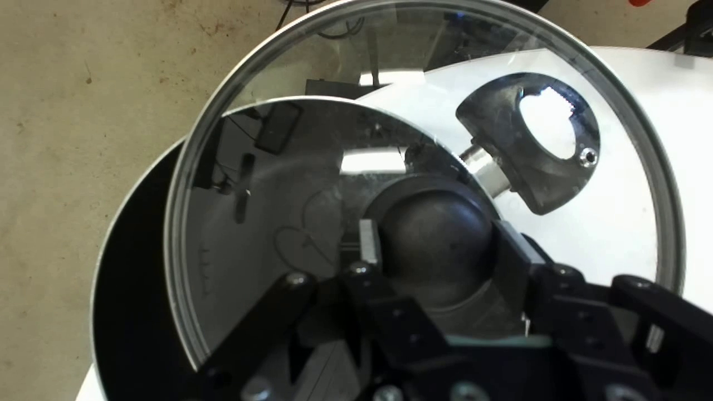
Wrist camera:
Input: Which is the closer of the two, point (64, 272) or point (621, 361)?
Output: point (621, 361)
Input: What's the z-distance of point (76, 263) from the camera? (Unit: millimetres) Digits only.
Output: 1056
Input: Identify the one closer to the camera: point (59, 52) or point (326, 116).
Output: point (326, 116)
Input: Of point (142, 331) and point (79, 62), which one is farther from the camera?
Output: point (79, 62)
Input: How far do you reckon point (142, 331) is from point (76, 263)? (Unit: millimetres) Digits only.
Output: 1002
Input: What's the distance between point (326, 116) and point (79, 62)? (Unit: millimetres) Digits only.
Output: 1156
